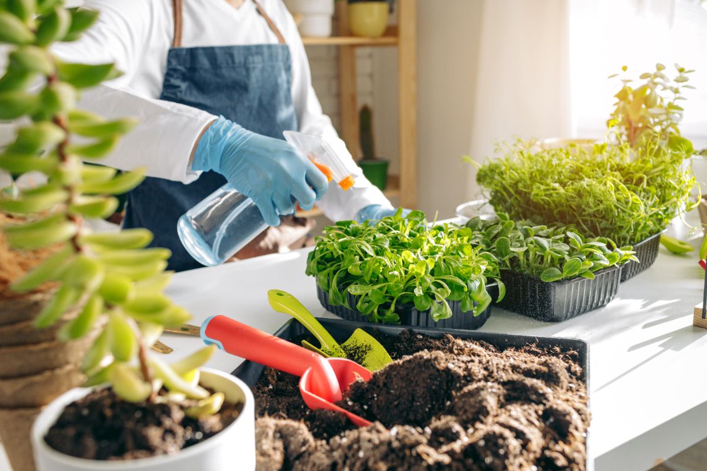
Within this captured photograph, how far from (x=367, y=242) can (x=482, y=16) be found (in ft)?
6.40

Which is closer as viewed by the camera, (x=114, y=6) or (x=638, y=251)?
(x=638, y=251)

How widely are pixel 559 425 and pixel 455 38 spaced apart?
2393mm

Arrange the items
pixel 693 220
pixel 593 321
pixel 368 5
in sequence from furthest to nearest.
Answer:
pixel 368 5 → pixel 693 220 → pixel 593 321

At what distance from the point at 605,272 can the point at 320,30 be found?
1.86 metres

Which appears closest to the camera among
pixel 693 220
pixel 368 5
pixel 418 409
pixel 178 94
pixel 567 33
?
pixel 418 409

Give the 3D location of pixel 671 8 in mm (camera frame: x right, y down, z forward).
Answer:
(1035, -738, 1999)

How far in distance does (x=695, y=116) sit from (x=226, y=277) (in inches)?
68.5

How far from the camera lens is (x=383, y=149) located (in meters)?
3.10

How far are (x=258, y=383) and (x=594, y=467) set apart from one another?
1.10 feet

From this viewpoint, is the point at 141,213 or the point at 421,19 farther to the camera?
the point at 421,19

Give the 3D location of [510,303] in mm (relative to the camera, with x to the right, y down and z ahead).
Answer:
(230, 101, 905)

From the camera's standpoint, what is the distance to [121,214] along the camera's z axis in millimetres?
1823

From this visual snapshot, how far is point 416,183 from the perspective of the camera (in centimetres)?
292

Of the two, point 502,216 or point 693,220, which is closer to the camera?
point 502,216

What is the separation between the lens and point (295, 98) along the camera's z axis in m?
1.82

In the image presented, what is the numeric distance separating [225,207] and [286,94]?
0.57 metres

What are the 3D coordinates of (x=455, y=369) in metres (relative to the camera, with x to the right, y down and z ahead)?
(0.09, 0.12, 0.56)

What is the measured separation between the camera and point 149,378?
0.38 meters

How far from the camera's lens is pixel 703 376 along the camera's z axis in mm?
717

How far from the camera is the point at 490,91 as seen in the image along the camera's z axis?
2.35m

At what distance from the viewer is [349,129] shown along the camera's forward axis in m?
2.85

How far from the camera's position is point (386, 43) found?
8.57 feet
